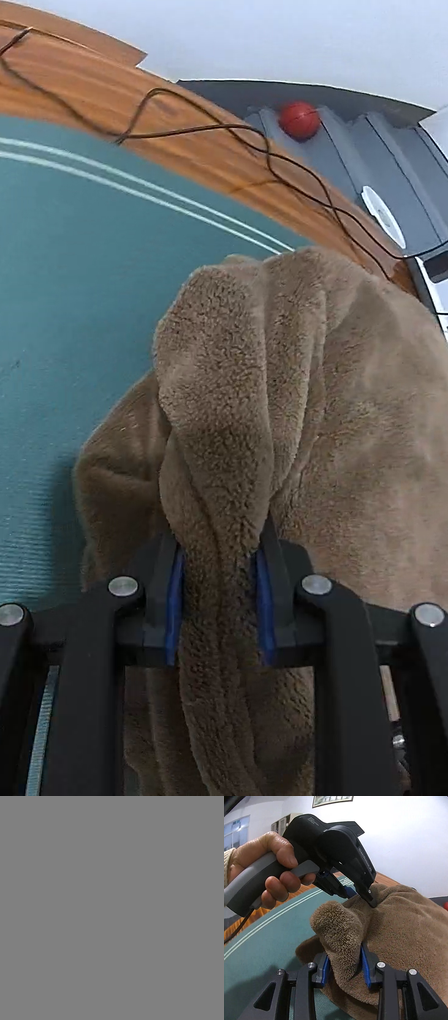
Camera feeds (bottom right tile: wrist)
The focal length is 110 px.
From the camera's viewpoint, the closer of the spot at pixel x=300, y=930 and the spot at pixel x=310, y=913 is the spot at pixel x=300, y=930.
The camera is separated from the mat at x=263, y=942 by 179 mm.
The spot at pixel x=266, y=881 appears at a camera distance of 75 mm.
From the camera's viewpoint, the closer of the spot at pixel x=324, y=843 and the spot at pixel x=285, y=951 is the spot at pixel x=324, y=843.
